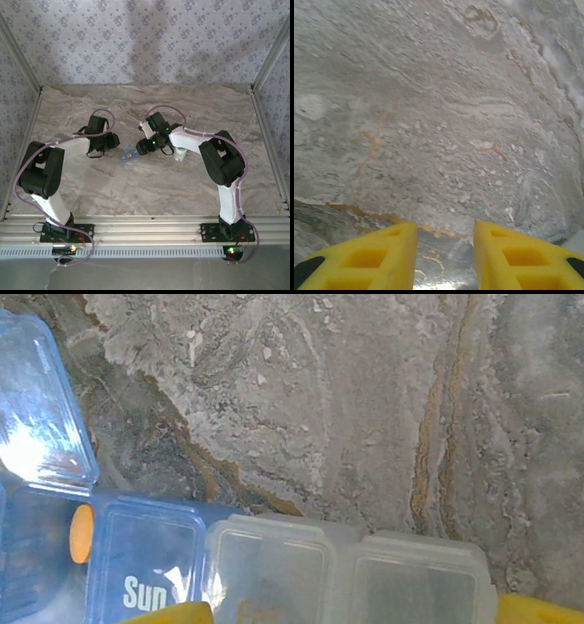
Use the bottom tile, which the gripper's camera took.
How far must the end effector travel sideways and vertically to aim directly at the orange pill seen at 80,534? (in millimeters) Use signs: + is right and down. (-69, -1)
Say the depth of the orange pill seen at 80,534. (in millimeters) 117
